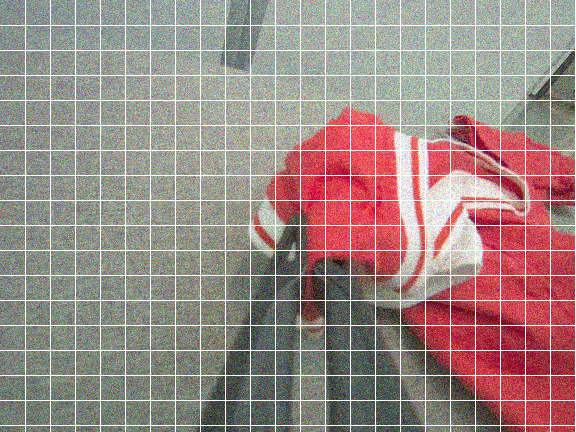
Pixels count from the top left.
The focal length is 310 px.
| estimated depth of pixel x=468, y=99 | 88.1 centimetres. |
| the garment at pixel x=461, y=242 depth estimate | 13.5 centimetres. |
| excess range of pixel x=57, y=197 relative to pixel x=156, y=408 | 3.6 centimetres. |
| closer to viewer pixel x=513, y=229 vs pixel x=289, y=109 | Pixel x=513, y=229. |
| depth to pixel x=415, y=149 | 13.7 centimetres. |
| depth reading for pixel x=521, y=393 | 14.0 centimetres. |
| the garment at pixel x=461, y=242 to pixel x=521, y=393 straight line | 8.1 centimetres. |
